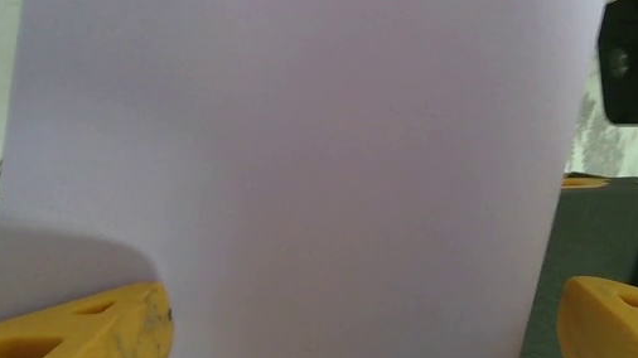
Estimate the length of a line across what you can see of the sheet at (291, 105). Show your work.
Real size ≈ 9.5 cm
Edge pixels: (15, 70), (572, 141)
Size in pixels = √((572 − 15)² + (141 − 70)²) = 562 px
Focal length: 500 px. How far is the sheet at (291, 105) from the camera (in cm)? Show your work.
Distance = focal length × real size / size in pixels = 500 × 9.5 / 562 = 8.5 cm
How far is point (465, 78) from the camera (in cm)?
8.9
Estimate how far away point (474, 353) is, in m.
0.104
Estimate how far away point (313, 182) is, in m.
0.090
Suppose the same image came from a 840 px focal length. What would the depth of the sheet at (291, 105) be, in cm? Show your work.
Distance = focal length × real size / size in pixels = 840 × 9.5 / 562 = 14.2 cm
